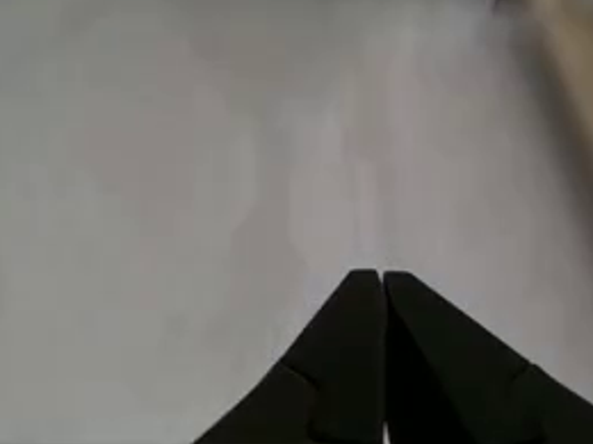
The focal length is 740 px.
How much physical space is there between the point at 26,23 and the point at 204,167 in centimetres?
16.3

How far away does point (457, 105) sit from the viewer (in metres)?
0.492

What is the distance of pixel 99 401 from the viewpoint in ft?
1.074

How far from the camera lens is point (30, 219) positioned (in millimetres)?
380

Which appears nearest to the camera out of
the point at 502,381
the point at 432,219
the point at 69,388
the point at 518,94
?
the point at 502,381

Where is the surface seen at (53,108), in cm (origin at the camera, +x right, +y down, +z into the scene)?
(-14.1, -6.7, 43.0)

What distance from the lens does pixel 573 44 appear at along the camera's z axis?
1.596 ft

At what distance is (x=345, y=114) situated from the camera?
469mm

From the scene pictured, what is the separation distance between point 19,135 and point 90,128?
0.038 metres

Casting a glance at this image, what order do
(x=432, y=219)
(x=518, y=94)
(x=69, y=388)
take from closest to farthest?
(x=69, y=388) < (x=432, y=219) < (x=518, y=94)

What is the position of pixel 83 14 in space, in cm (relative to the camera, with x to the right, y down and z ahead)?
(-14.2, -13.8, 48.6)

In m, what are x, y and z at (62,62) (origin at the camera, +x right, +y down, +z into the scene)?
(-0.144, -0.099, 0.454)

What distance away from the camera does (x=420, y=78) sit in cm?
50.5

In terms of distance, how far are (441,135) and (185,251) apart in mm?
188

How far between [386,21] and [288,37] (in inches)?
3.25

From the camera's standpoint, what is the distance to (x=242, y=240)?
1.293ft

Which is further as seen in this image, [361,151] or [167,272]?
[361,151]

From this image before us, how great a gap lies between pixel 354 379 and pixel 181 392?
27.8cm

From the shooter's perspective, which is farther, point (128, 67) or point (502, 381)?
point (128, 67)

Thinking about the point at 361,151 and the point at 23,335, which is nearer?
the point at 23,335

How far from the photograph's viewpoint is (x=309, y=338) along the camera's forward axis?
0.267 feet

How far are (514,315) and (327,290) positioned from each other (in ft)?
0.334

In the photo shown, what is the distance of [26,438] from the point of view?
313mm
